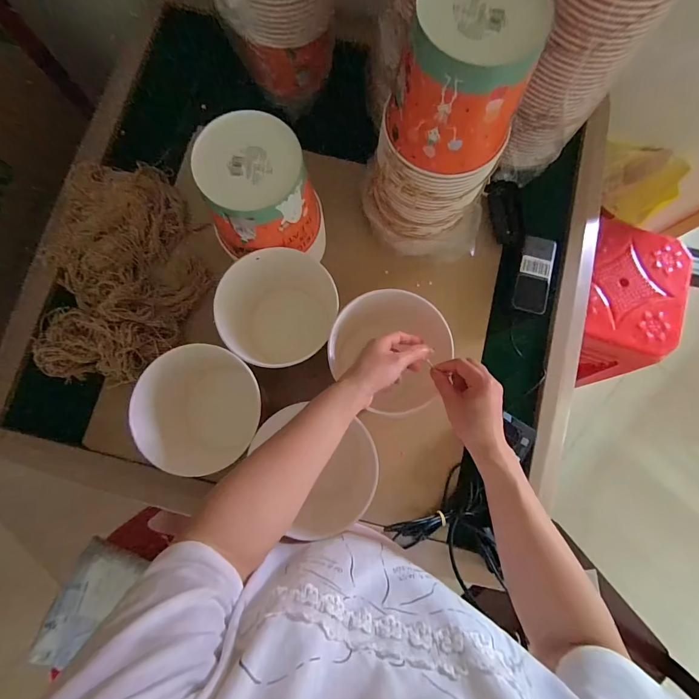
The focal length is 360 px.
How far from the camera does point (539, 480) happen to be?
1.856 ft

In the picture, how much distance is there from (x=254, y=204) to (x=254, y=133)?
0.290 feet

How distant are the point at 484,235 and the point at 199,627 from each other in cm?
60.7

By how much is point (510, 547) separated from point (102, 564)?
0.853 m

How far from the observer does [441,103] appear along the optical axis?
0.366 meters

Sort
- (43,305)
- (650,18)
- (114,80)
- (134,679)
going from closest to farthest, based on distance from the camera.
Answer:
(134,679)
(650,18)
(43,305)
(114,80)

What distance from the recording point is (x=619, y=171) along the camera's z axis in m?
0.936

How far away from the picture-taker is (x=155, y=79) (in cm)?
68.4

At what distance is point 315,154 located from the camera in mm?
706

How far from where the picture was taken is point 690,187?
984mm

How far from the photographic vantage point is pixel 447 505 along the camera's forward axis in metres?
0.562

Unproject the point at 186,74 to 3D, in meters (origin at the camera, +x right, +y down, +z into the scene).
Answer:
(-0.315, -0.531, 0.696)

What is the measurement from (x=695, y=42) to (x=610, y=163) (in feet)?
0.859

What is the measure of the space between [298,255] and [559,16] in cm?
43.3

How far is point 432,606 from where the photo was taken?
297 mm

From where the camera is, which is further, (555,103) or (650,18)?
(555,103)

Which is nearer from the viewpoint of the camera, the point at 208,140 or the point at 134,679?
the point at 134,679

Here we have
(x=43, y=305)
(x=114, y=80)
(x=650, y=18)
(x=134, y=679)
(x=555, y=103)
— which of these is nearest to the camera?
(x=134, y=679)

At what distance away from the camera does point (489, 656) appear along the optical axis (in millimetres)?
255

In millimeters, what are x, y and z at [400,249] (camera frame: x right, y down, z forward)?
(87, -172, 618)

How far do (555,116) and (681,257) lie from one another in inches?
20.67

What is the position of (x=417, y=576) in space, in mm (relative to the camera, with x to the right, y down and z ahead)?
(64, 217, 343)

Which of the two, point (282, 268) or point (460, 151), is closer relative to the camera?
point (460, 151)
